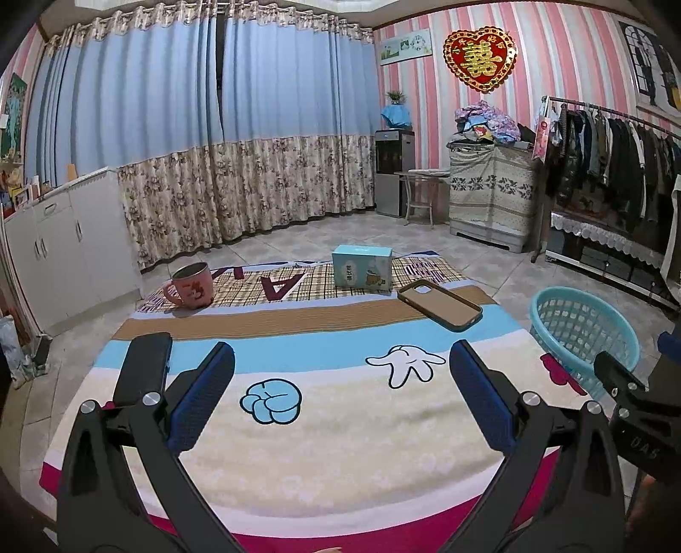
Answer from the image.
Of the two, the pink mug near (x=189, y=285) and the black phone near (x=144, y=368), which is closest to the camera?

The black phone.

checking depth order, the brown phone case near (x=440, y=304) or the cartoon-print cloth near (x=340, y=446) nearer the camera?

The cartoon-print cloth.

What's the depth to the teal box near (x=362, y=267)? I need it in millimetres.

Around 489 millimeters.

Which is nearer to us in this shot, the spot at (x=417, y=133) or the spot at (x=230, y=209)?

The spot at (x=230, y=209).

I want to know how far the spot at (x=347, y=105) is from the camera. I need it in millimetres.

Around 2620 millimeters.

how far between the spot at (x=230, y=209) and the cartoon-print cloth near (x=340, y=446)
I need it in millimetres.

Around 2414 millimeters.

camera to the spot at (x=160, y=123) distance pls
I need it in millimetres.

Around 1585 millimeters.

